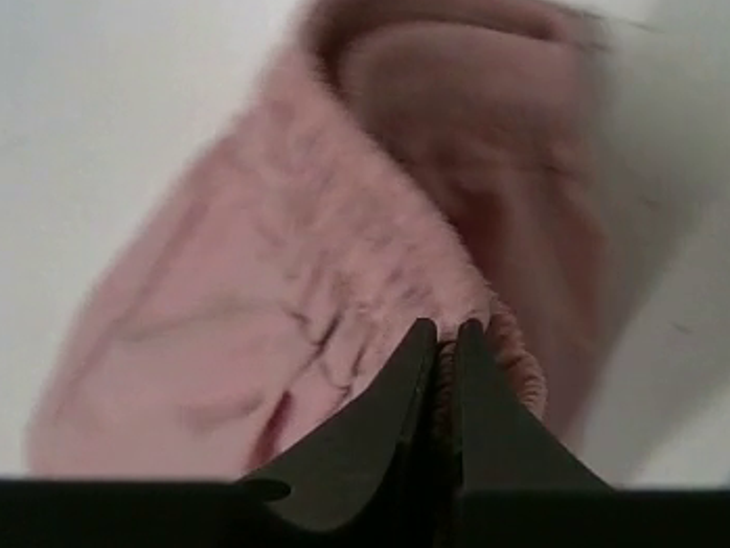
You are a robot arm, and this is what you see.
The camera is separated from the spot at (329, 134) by 21.5 centimeters.
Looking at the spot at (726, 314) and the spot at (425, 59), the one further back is the spot at (726, 314).
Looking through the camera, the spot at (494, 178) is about 25.1 centimeters away.
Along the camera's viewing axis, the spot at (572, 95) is 24.8 centimeters out.
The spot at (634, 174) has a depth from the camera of 26.1 centimeters.
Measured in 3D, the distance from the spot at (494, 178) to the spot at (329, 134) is 6.1 centimeters.
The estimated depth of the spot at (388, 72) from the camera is 22.9 centimeters.
